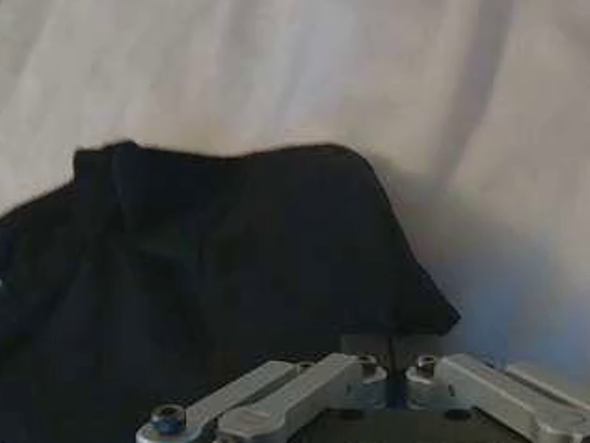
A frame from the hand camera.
Question: Of the two, pixel 522,401 and pixel 566,136, which one is farther back?
Answer: That's pixel 566,136.

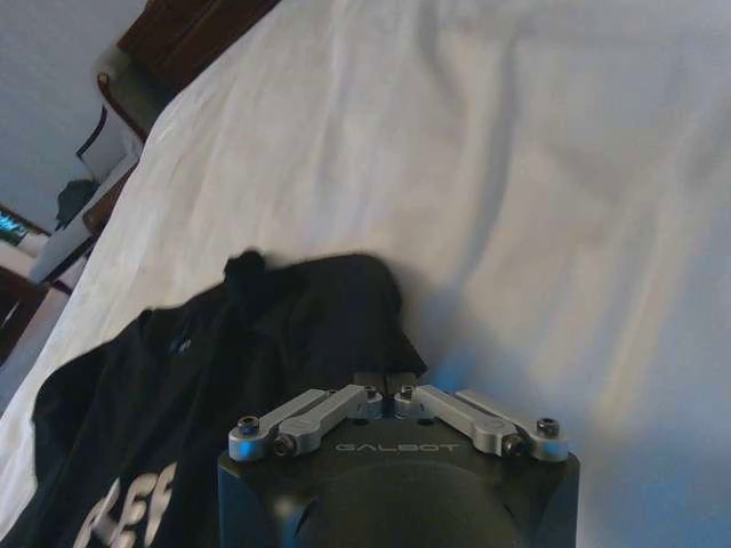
Question: Of the two, pixel 133,115 and pixel 613,279, which one is farther back?
Answer: That's pixel 133,115.

